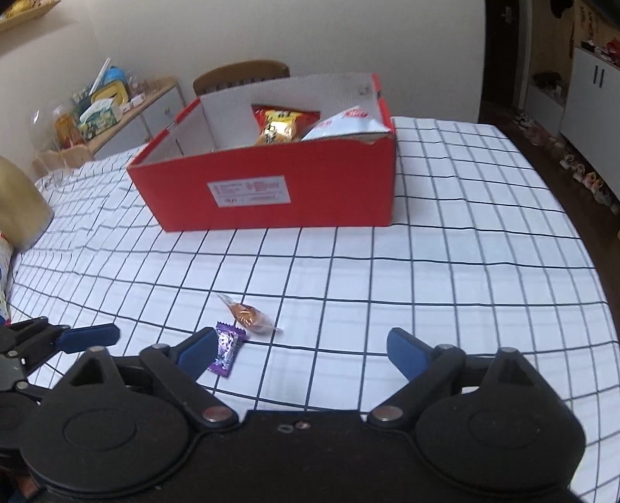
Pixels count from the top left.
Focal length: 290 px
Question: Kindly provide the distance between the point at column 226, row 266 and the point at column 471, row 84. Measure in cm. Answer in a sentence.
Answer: The distance from the point at column 226, row 266 to the point at column 471, row 84 is 118.9 centimeters.

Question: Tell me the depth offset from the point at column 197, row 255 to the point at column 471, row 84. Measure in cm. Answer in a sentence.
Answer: Subtracting the depth of the point at column 197, row 255 from that of the point at column 471, row 84 gives 54.4 centimeters.

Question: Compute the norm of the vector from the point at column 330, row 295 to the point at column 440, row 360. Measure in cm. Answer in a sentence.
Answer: Measured point to point, the point at column 330, row 295 and the point at column 440, row 360 are 17.2 centimeters apart.

